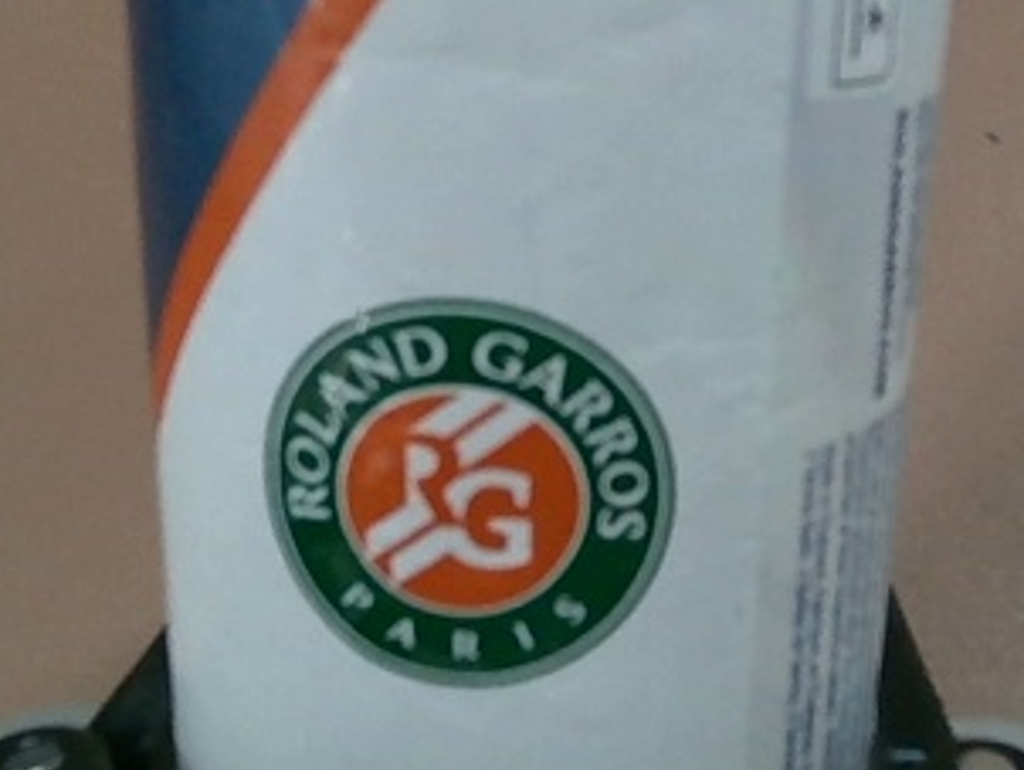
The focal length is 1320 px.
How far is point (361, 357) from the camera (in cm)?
9.2
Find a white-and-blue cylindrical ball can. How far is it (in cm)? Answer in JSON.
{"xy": [523, 252], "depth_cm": 8.9}
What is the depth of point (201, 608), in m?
0.104
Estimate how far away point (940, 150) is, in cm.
29.0
